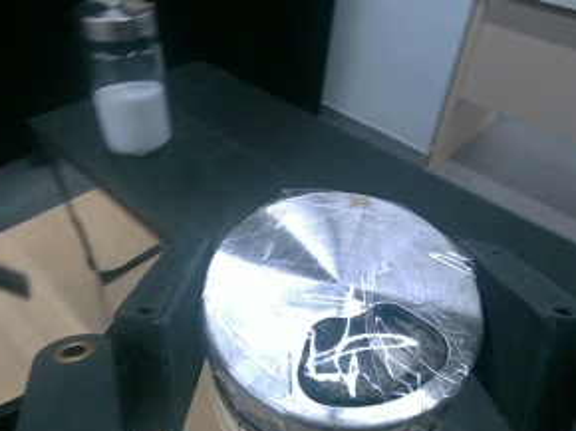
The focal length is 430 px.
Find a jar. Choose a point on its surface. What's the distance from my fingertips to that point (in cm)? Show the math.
Where the fingertips would meet: at (327, 263), depth ≈ 11.2 cm
Jar: at (126, 62), depth ≈ 39.0 cm
Forward = object depth − fingertip depth = 39.0 − 11.2 = 27.8 cm
Right of the fingertips ≈ -16.0 cm
Down from the fingertips ≈ -16.6 cm
Straight-line distance = √(forward² + right² + down²) = √(27.8² + (-16.0)² + (-16.6)²) = 36.1 cm
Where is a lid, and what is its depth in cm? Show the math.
Position in the image: (342, 302)
Edge pixels: (207, 324), (481, 324)
Apparent size = 481 − 207 = 274 px
True size ≈ 5.3 cm
Distance = focal length × true size / apparent size = 430 × 5.3 / 274 = 8.3 cm
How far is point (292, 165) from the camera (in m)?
0.417
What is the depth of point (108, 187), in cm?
38.6
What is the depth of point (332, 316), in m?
0.083
